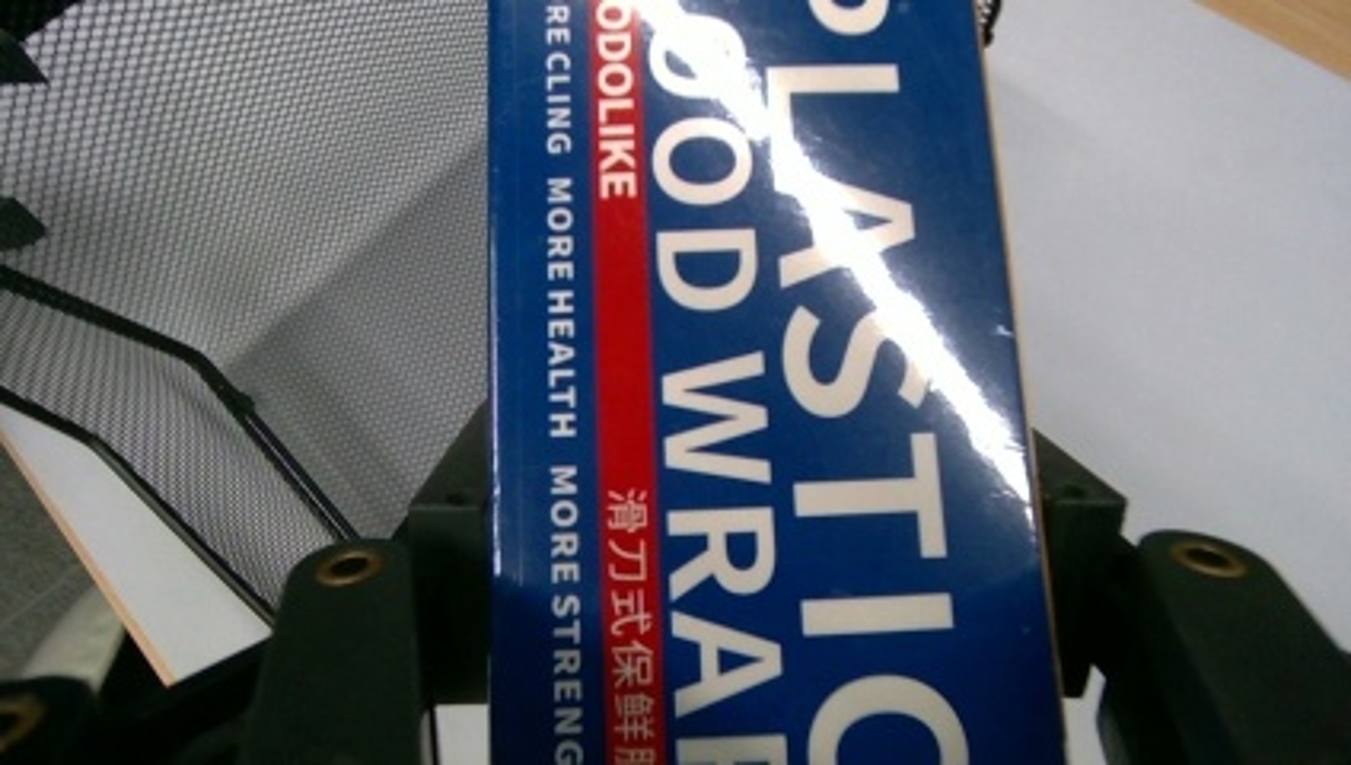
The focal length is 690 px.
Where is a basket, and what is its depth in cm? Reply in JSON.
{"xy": [205, 240], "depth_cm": 33.1}
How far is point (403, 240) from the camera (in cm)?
32.0
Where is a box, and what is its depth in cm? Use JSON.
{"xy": [750, 396], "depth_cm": 7.2}
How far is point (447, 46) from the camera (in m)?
0.35
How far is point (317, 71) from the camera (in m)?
0.35
